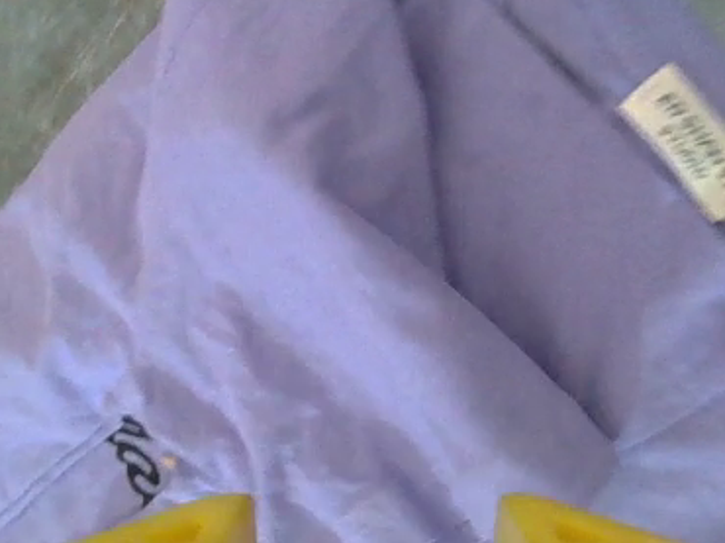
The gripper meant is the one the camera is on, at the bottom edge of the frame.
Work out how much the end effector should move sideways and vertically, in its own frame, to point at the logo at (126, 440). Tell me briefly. Go 0.095 meters left and 0.120 meters down.
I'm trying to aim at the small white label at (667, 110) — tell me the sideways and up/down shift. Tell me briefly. 0.075 meters right and 0.017 meters up, roughly.
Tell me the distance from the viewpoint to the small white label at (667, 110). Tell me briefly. The small white label at (667, 110) sits about 0.197 meters away.
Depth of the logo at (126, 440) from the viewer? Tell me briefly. Around 0.288 meters.
